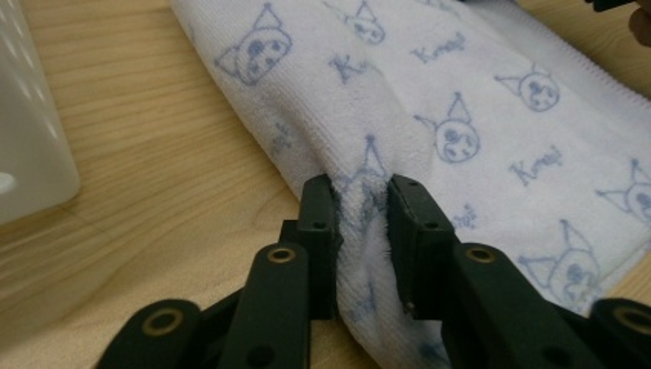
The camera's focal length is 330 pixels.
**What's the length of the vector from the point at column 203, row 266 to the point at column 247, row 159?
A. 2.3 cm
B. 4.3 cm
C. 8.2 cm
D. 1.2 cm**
B

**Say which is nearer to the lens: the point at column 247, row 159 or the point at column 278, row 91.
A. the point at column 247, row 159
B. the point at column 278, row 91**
B

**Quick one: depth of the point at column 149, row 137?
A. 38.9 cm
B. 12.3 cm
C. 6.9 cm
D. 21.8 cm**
B

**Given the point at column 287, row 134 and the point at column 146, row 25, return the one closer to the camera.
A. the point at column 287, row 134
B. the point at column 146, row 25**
A

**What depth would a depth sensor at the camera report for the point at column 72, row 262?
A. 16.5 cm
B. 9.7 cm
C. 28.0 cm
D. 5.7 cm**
B

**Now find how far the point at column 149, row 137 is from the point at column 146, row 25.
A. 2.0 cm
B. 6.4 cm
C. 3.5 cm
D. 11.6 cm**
B

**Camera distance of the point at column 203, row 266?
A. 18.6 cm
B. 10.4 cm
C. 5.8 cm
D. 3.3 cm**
B

